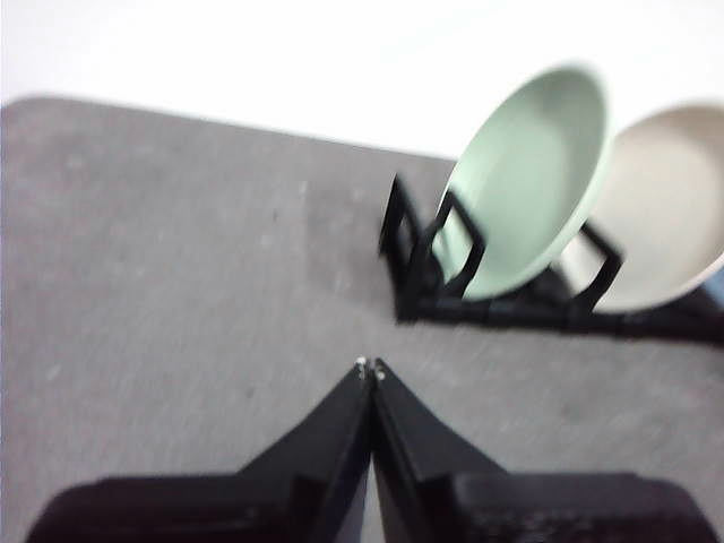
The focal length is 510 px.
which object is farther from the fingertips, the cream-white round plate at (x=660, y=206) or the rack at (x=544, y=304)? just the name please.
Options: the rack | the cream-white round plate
the cream-white round plate
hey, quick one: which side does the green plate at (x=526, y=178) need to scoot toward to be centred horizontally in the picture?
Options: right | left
left
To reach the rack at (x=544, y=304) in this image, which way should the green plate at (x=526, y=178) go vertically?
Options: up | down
down
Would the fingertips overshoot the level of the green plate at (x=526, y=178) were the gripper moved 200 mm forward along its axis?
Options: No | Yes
No
